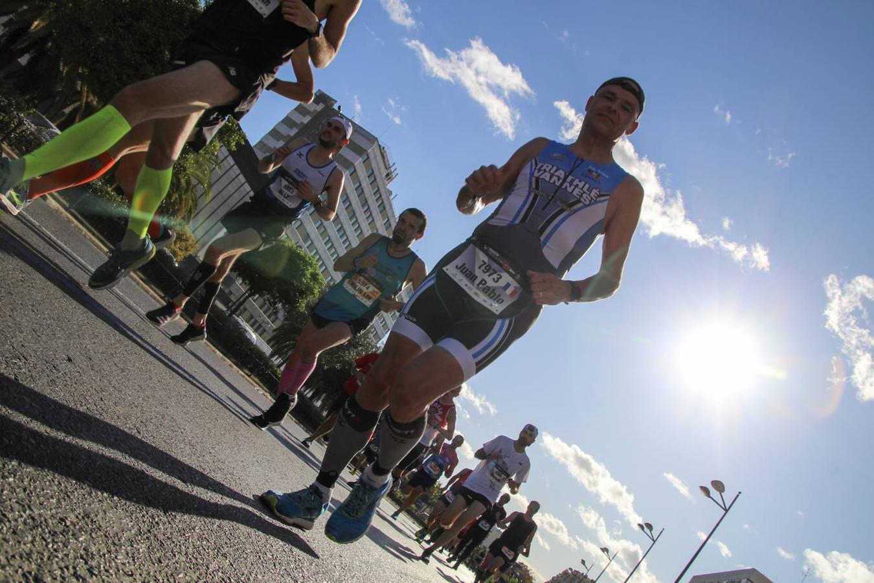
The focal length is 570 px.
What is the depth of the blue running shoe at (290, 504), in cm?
234.0
